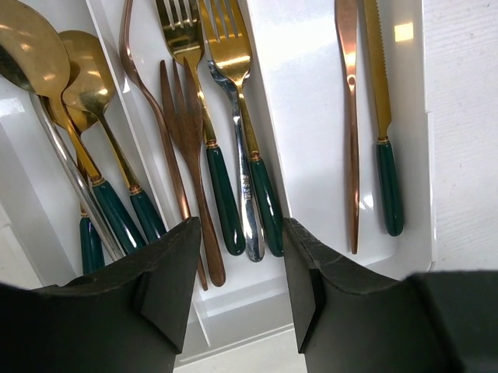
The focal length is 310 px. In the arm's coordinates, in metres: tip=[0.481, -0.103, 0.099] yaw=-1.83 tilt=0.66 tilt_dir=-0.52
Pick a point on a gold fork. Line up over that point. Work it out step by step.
Gold fork: pixel (230, 48)
Spot straight below the gripper: (224, 190)
Offset right in the picture ≈ 0.005 m
Offset up in the picture ≈ 0.090 m
Picture right, in the arm's axes = (cos(yaw), sin(yaw)) = (cos(-1.83), sin(-1.83)) = (-0.256, -0.967)
Picture up, in the arm's axes = (-sin(yaw), cos(yaw)) = (0.967, -0.256)
Move = offset right × picture right + offset up × picture up = 0.005 × (-0.256, -0.967) + 0.090 × (0.967, -0.256) = (0.086, -0.028) m
New position = tip + move = (0.481, -0.103) + (0.086, -0.028) = (0.567, -0.131) m
Length of the move = √(0.086² + (-0.028)²) = 0.090 m
Already lined up (within 0.02 m)? 0.090 ≥ 0.02, so no
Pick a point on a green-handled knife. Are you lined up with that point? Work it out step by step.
Green-handled knife: pixel (390, 188)
Spot straight below the gripper: (224, 190)
Offset right in the picture ≈ 0.131 m
Offset up in the picture ≈ -0.006 m
Picture right, in the arm's axes = (cos(yaw), sin(yaw)) = (cos(-1.83), sin(-1.83)) = (-0.256, -0.967)
Picture up, in the arm's axes = (-sin(yaw), cos(yaw)) = (0.967, -0.256)
Move = offset right × picture right + offset up × picture up = 0.131 × (-0.256, -0.967) + (-0.006) × (0.967, -0.256) = (-0.039, -0.125) m
New position = tip + move = (0.481, -0.103) + (-0.039, -0.125) = (0.442, -0.228) m
Length of the move = √((-0.039)² + (-0.125)²) = 0.131 m
Lined up (within 0.02 m)? 0.131 ≥ 0.02, so no
